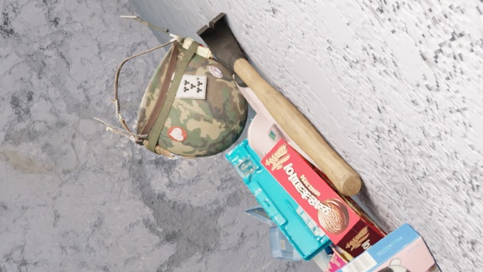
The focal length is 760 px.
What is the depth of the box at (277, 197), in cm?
119.0
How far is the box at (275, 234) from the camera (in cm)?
135.2
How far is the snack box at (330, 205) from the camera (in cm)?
84.6
